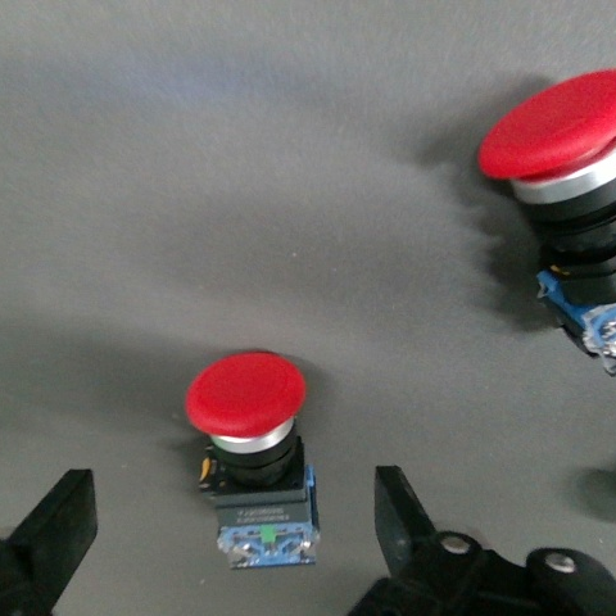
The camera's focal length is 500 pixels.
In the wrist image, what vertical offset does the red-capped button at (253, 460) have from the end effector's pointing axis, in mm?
15 mm up.
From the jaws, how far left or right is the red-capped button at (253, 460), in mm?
6 mm right.
